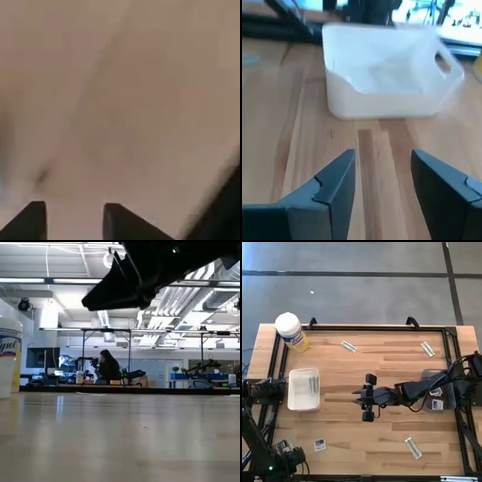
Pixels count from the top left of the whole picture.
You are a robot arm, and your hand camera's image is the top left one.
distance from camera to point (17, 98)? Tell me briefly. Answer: The camera is separated from point (17, 98) by 11cm.
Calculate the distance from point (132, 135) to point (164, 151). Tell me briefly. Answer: The estimated distance from point (164, 151) to point (132, 135) is 1cm.
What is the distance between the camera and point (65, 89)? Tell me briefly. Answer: The scene depth at point (65, 89) is 11cm.
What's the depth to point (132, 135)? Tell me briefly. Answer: Point (132, 135) is at a depth of 12cm.
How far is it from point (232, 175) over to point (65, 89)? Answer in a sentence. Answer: The direct distance between point (232, 175) and point (65, 89) works out to 6cm.
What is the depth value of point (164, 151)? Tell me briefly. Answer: Point (164, 151) sits 12cm from the camera.
